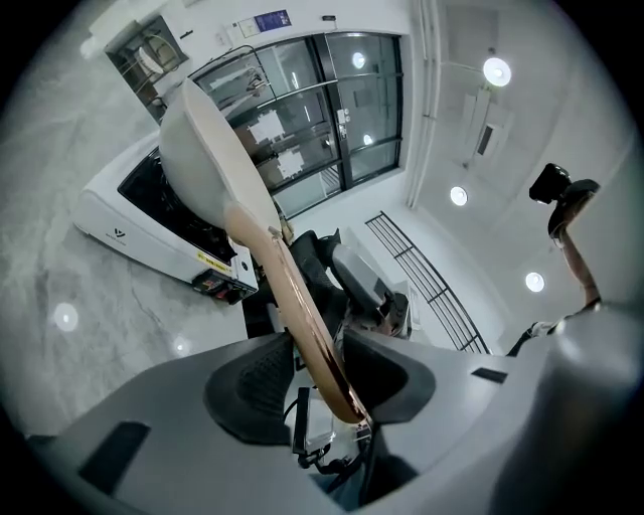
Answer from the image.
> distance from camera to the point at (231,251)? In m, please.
About 0.25 m
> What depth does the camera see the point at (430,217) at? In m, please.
About 4.33 m
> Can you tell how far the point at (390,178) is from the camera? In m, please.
About 3.81 m
